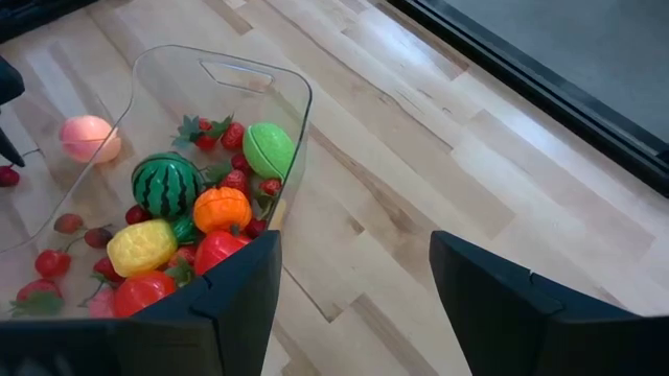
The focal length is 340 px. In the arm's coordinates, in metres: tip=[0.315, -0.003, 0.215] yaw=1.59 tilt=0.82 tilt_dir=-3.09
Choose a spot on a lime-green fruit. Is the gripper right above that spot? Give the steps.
Lime-green fruit: at (268, 142)
Going straight down, the gripper lands at: (352, 315)
Error right in the image ≈ -0.084 m
Error up in the image ≈ 0.158 m
Image right, in the arm's axes = (cos(yaw), sin(yaw)) = (cos(1.59), sin(1.59)) = (-0.019, 1.000)
Image up, in the arm's axes = (-sin(yaw), cos(yaw)) = (-1.000, -0.019)
Move = error right * image right + error up * image up = -0.084 * (-0.019, 1.000) + 0.158 * (-1.000, -0.019) = (-0.156, -0.087) m
Target = tip + move = (0.315, -0.003) + (-0.156, -0.087) = (0.159, -0.090) m
Distance to move = sqrt((-0.156)^2 + (-0.087)^2) = 0.179 m
Lined up (within 0.02 m)? 0.179 >= 0.02, so no
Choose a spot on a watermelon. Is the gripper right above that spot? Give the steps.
Watermelon: at (168, 184)
Going straight down, the gripper lands at: (352, 315)
Error right in the image ≈ -0.166 m
Error up in the image ≈ 0.104 m
Image right, in the arm's axes = (cos(yaw), sin(yaw)) = (cos(1.59), sin(1.59)) = (-0.019, 1.000)
Image up, in the arm's axes = (-sin(yaw), cos(yaw)) = (-1.000, -0.019)
Move = error right * image right + error up * image up = -0.166 * (-0.019, 1.000) + 0.104 * (-1.000, -0.019) = (-0.101, -0.168) m
Target = tip + move = (0.315, -0.003) + (-0.101, -0.168) = (0.214, -0.171) m
Distance to move = sqrt((-0.101)^2 + (-0.168)^2) = 0.196 m
Lined up (within 0.02 m)? 0.196 >= 0.02, so no
